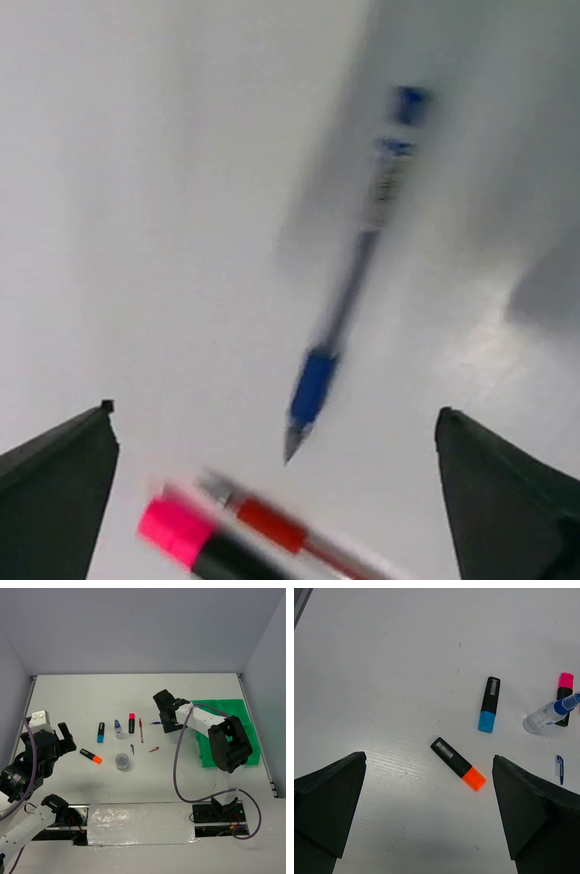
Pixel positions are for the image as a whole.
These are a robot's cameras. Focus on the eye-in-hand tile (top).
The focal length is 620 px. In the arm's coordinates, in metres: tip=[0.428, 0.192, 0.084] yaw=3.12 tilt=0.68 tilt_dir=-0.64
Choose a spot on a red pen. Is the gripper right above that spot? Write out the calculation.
Red pen: pixel (340, 568)
Spot straight below the gripper: (385, 333)
Gap right in the picture ~ -0.010 m
Gap up in the picture ~ -0.107 m
Picture right, in the arm's axes = (cos(yaw), sin(yaw)) = (cos(3.12), sin(3.12)) = (-1.000, 0.022)
Picture up, in the arm's axes = (-sin(yaw), cos(yaw)) = (-0.022, -1.000)
Move = gap right * picture right + gap up * picture up = -0.010 * (-1.000, 0.022) + (-0.107) * (-0.022, -1.000) = (0.012, 0.107) m
New position = tip + move = (0.428, 0.192) + (0.012, 0.107) = (0.440, 0.299) m
Length of the move = sqrt(0.012**2 + 0.107**2) = 0.108 m
Lined up (within 0.02 m)? 0.108 >= 0.02, so no
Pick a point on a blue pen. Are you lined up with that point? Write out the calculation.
Blue pen: pixel (351, 297)
Spot straight below the gripper: (385, 333)
Gap right in the picture ~ -0.012 m
Gap up in the picture ~ 0.010 m
Picture right, in the arm's axes = (cos(yaw), sin(yaw)) = (cos(3.12), sin(3.12)) = (-1.000, 0.022)
Picture up, in the arm's axes = (-sin(yaw), cos(yaw)) = (-0.022, -1.000)
Move = gap right * picture right + gap up * picture up = -0.012 * (-1.000, 0.022) + 0.010 * (-0.022, -1.000) = (0.012, -0.010) m
New position = tip + move = (0.428, 0.192) + (0.012, -0.010) = (0.440, 0.182) m
Length of the move = sqrt(0.012**2 + (-0.010)**2) = 0.016 m
Lined up (within 0.02 m)? 0.016 < 0.02, so yes
